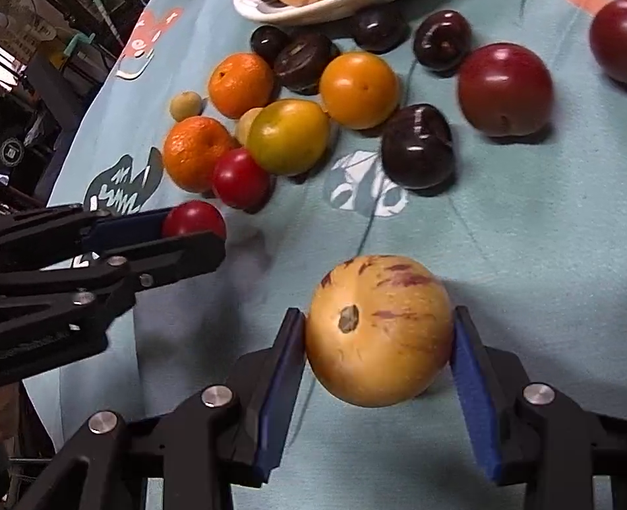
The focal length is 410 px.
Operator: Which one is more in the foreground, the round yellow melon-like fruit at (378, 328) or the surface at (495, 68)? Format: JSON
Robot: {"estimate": "round yellow melon-like fruit at (378, 328)"}
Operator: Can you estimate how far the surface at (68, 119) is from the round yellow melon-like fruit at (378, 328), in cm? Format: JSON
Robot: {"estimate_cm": 230.7}
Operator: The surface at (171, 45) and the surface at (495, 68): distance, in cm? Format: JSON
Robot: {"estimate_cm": 40.4}
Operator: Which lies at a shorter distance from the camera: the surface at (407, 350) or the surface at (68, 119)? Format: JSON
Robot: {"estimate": "surface at (407, 350)"}
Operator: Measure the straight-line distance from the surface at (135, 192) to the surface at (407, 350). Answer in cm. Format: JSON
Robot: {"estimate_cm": 29.1}
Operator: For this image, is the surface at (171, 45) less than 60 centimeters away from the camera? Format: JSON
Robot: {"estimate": true}
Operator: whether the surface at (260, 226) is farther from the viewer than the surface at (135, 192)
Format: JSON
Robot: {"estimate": false}
